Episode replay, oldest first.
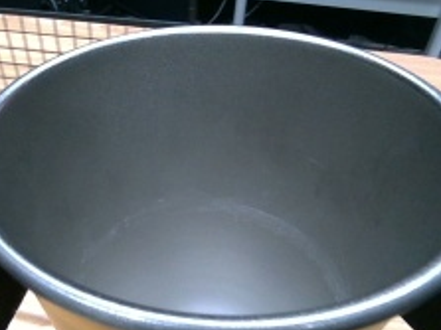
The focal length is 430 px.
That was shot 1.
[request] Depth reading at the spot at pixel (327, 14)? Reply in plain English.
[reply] Measured from the camera, the spot at pixel (327, 14) is 2068 mm away.
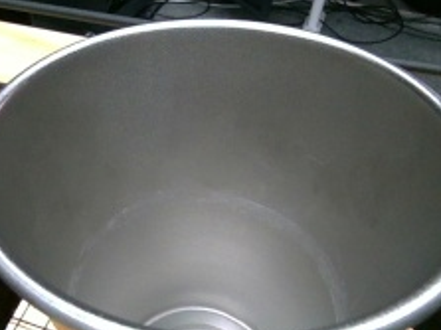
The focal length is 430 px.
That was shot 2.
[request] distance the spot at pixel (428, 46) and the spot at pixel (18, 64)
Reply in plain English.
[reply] distance from the spot at pixel (428, 46) to the spot at pixel (18, 64) is roughly 1636 mm
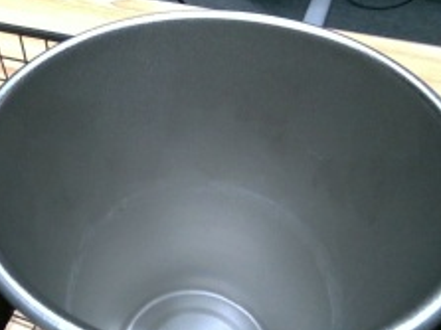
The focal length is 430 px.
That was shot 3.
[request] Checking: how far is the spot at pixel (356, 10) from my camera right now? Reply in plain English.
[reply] In camera coordinates, the spot at pixel (356, 10) has a depth of 1575 mm.
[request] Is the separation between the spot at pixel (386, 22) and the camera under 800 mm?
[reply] no
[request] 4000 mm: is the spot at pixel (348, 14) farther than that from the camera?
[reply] no
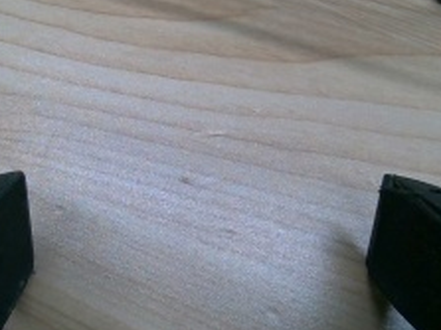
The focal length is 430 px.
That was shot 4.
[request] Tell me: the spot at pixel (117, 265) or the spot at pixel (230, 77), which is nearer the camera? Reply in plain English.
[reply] Weighing the spot at pixel (117, 265) against the spot at pixel (230, 77) for camera distance, the nearer is the spot at pixel (117, 265).
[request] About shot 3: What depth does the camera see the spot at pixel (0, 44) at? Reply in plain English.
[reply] From where the picture was taken, the spot at pixel (0, 44) is about 288 mm away.
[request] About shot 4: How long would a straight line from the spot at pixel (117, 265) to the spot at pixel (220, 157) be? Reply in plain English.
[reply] The 3D distance between the spot at pixel (117, 265) and the spot at pixel (220, 157) comes to 39 mm.
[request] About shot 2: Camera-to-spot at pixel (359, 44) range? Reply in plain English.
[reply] The depth of the spot at pixel (359, 44) is 1634 mm.
